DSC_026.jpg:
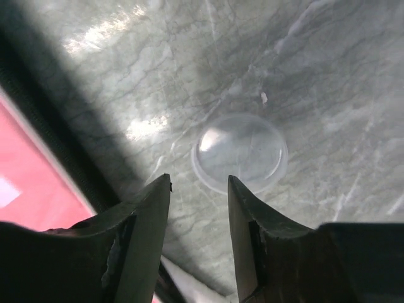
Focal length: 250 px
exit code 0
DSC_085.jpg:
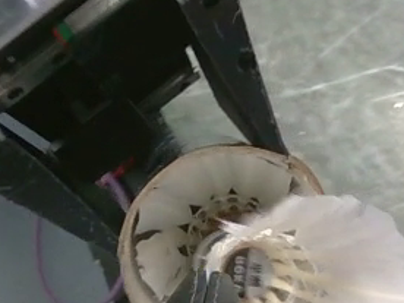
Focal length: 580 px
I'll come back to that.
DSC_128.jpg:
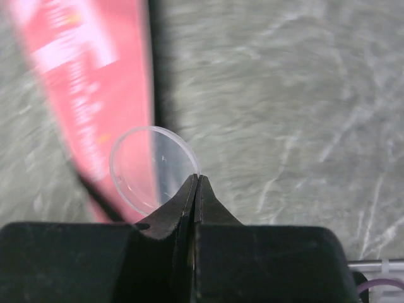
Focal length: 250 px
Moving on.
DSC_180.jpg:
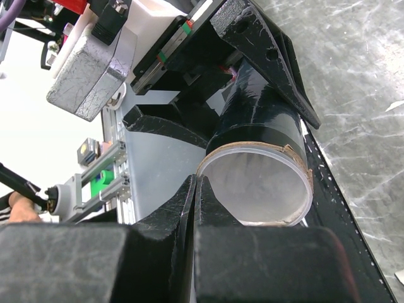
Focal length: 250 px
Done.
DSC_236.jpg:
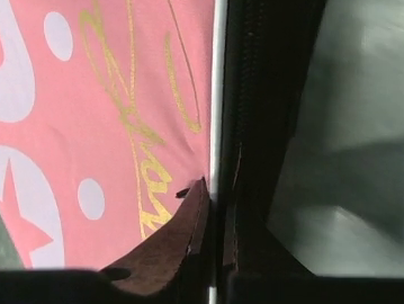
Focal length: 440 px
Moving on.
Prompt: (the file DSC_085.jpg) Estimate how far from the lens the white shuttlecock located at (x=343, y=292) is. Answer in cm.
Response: 15.7

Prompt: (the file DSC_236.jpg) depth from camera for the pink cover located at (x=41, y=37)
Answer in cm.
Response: 20.0

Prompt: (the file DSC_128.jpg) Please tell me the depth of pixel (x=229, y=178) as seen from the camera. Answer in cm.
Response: 33.3

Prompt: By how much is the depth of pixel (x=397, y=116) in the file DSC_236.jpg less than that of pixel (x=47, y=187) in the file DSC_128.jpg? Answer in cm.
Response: 25.0

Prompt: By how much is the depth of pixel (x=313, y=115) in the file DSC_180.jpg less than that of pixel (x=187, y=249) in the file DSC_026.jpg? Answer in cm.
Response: 4.7

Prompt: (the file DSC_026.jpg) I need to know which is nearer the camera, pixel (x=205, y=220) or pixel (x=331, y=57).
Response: pixel (x=331, y=57)

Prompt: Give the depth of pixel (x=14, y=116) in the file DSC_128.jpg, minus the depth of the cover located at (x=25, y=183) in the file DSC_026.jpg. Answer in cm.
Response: 20.1

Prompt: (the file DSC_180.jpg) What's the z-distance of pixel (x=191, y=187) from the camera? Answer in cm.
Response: 11.9

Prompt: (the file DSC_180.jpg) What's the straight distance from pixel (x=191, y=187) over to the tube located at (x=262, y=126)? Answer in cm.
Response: 5.5

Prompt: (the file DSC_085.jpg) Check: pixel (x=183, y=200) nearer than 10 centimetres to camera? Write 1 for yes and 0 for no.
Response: 0

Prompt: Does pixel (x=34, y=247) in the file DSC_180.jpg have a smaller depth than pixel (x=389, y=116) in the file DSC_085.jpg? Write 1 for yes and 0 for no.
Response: 1

